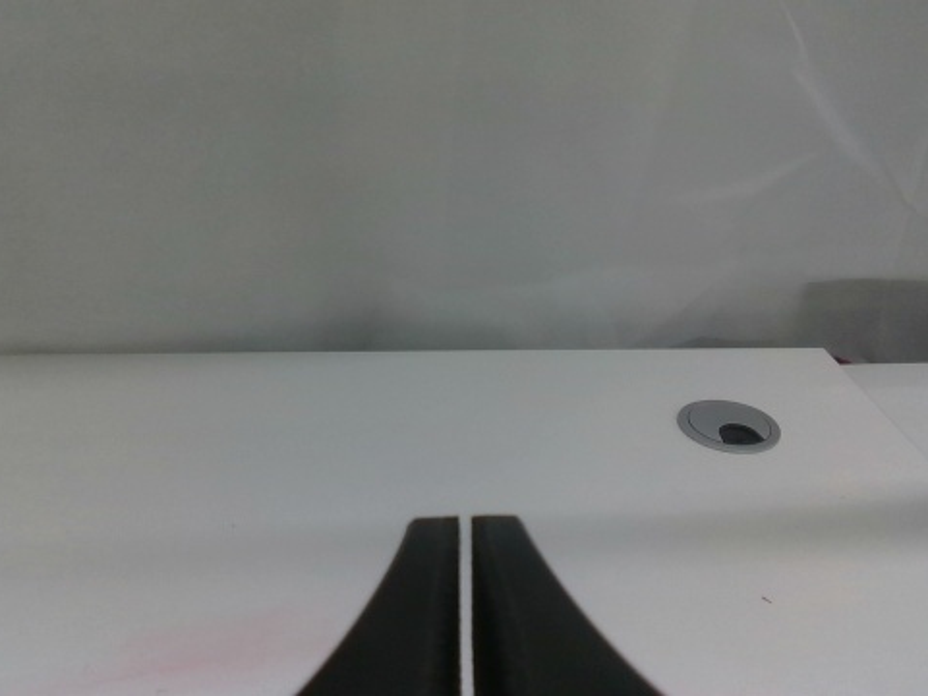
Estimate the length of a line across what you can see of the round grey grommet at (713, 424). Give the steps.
True span: about 5.7 cm
Opposite edges: (678, 418), (779, 435)
Span in pixels = sqrt((779 - 678)^2 + (435 - 418)^2) = 102 px
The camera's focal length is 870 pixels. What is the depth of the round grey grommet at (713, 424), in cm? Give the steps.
Distance from the camera = focal length * true span / span in pixels = 870 * 5.7 / 102 = 48.6 cm
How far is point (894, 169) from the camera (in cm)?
62.0
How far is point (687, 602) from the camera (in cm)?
38.3
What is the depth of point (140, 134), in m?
0.528
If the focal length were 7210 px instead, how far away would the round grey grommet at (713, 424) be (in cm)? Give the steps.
Distance from the camera = focal length * true span / span in pixels = 7210 * 5.7 / 102 = 402.9 cm
